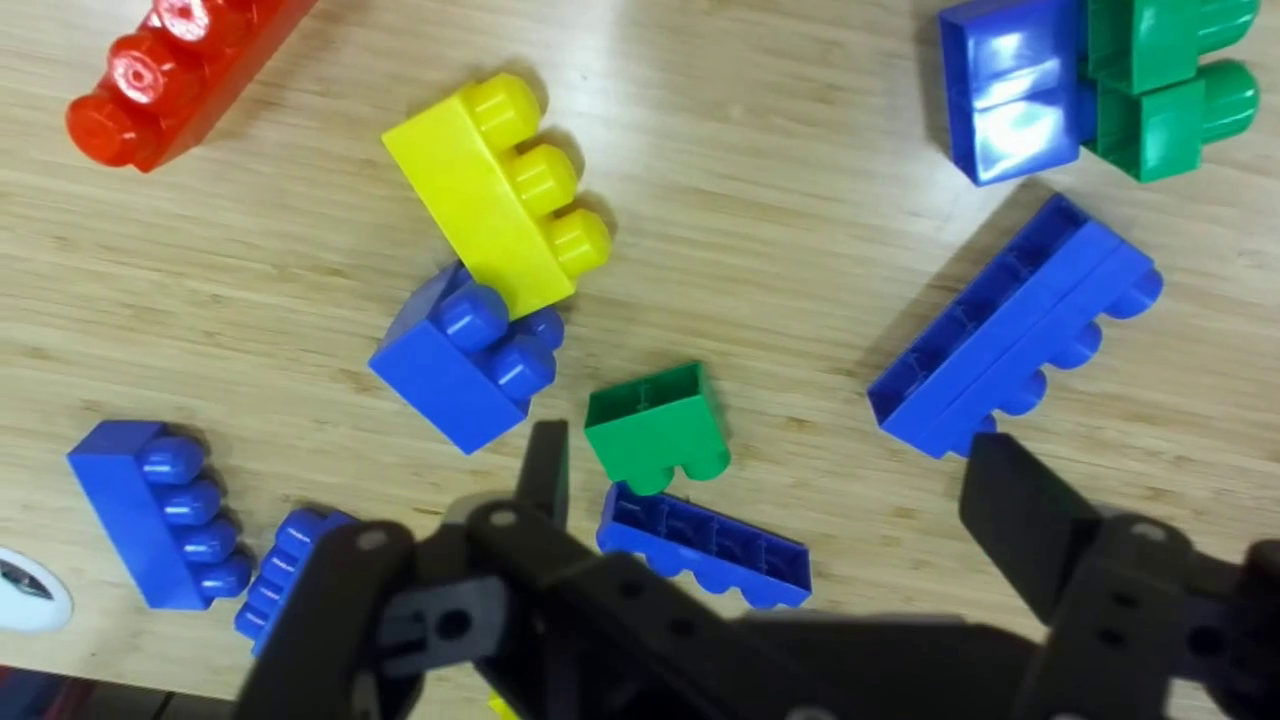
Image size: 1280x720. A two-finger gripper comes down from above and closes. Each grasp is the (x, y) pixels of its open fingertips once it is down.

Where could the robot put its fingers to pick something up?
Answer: [[405, 276], [577, 363]]

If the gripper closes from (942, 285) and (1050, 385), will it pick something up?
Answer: Yes

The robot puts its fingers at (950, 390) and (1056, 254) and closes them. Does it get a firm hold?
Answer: No

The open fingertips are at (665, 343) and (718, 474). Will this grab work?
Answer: Yes

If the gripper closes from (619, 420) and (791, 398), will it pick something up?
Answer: No

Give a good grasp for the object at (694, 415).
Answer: [[583, 428], [738, 446]]

